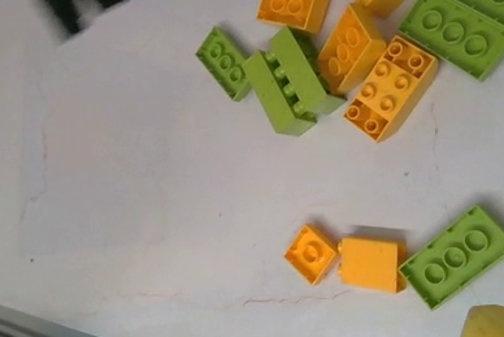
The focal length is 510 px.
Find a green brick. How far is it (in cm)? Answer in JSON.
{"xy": [455, 259], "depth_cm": 30.5}
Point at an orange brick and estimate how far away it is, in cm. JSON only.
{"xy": [372, 260], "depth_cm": 33.1}
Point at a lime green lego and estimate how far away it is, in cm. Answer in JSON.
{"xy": [464, 38], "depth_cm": 31.0}
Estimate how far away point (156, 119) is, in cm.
49.7
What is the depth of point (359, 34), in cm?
32.5
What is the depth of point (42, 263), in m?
0.61
